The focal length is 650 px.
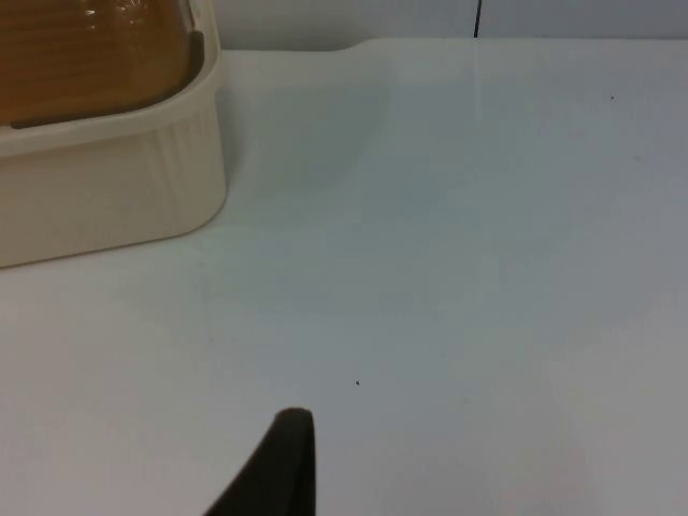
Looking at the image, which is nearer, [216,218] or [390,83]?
[216,218]

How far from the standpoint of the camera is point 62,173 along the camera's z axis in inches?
17.57

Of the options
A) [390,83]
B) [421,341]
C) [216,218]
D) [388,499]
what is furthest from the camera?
[390,83]

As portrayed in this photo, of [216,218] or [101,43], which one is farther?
[216,218]

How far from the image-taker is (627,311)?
0.470 metres

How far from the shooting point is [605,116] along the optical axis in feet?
2.050

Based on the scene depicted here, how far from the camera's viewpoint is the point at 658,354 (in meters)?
0.444

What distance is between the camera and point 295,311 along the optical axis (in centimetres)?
47.7

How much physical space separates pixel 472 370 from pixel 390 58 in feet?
1.307

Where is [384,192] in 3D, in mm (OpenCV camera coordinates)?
(35, -72, 561)

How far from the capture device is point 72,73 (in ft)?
1.370

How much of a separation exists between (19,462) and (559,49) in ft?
2.077

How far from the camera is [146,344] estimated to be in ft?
1.513

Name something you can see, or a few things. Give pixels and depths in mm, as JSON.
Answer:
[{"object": "box", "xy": [109, 183], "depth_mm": 465}]

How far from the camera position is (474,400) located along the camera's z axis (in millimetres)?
424

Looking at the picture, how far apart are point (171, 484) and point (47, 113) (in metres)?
0.244

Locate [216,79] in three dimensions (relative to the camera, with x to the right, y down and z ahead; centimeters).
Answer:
(-8.9, -14.0, 46.5)

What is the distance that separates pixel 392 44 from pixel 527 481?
50.5 cm
